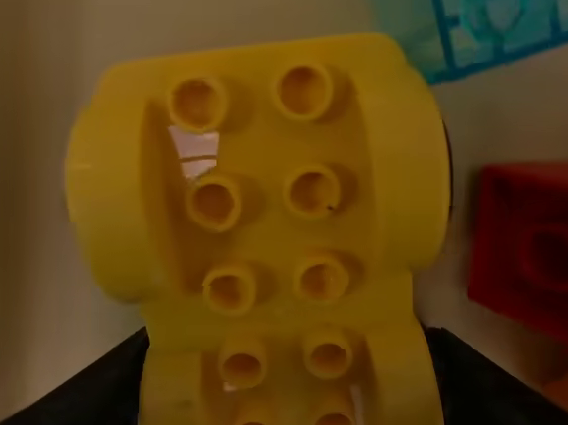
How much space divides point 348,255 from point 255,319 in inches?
0.84

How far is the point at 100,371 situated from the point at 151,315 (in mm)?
13

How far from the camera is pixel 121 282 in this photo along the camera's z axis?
0.213ft

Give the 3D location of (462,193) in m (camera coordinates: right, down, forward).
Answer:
(0.042, -0.004, 0.089)

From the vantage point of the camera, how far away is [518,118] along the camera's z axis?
0.086 m

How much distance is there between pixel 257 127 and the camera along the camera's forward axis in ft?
0.212

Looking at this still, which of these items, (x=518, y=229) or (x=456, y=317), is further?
(x=456, y=317)

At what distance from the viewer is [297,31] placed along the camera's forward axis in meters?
0.079

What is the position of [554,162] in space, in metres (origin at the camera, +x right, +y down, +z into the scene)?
(0.062, -0.011, 0.087)

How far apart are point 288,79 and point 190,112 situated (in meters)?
0.016

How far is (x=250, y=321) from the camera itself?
7.4cm

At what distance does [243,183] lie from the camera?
0.064 m

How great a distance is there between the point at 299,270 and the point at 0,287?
7.2 cm

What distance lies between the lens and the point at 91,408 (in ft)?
0.208

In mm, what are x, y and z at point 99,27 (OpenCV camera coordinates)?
(-37, -37, 78)

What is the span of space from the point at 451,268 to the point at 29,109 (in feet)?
0.336

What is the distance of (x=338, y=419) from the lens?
0.261 feet

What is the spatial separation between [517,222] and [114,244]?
2.95 inches

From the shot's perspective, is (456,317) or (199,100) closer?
(199,100)

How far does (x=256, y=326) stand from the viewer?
0.243ft

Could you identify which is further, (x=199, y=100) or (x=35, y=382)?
(x=35, y=382)
